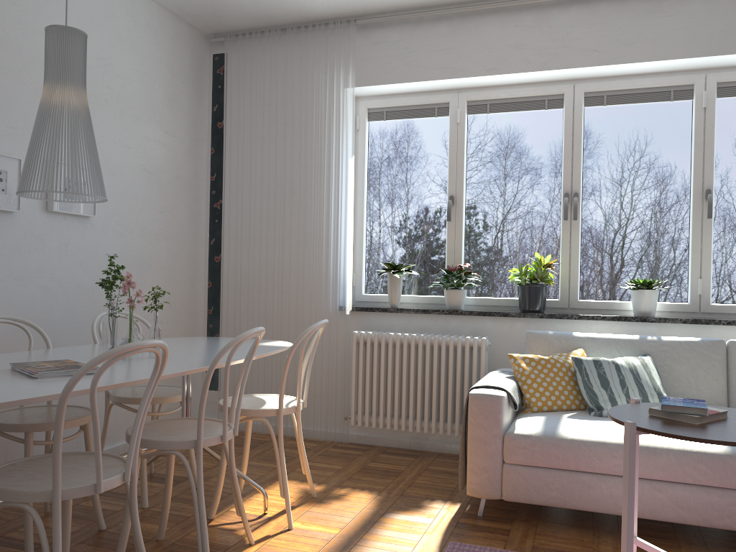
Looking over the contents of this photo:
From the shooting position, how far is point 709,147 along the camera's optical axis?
12.7 feet

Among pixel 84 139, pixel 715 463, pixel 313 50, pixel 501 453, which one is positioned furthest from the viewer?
pixel 313 50

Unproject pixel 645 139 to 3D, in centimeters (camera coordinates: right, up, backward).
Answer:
(174, 93, -401)

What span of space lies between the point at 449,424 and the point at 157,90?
289 centimetres

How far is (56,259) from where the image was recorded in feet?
11.4

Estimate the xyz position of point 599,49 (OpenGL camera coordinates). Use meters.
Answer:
(1.40, 1.44, -3.86)

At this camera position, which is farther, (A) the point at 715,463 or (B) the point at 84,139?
(A) the point at 715,463

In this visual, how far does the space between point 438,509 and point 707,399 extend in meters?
1.51

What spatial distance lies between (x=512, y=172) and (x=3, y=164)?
299 centimetres

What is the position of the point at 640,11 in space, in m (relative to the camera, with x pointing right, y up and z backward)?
(1.62, 1.64, -3.79)

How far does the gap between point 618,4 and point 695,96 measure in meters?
0.73

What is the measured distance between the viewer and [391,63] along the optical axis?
14.1 feet

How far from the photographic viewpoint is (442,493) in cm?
335

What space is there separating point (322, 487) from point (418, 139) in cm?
246

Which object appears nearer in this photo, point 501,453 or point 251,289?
point 501,453

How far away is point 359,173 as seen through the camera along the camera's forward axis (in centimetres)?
461

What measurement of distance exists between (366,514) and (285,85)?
2.96 meters

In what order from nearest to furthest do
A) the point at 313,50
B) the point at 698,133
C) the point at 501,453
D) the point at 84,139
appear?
the point at 84,139 → the point at 501,453 → the point at 698,133 → the point at 313,50

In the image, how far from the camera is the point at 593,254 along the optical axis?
412 centimetres

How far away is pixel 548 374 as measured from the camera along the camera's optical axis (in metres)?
3.33

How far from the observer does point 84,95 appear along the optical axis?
7.37ft

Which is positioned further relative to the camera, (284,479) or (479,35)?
(479,35)

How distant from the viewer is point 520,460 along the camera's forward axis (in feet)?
9.52
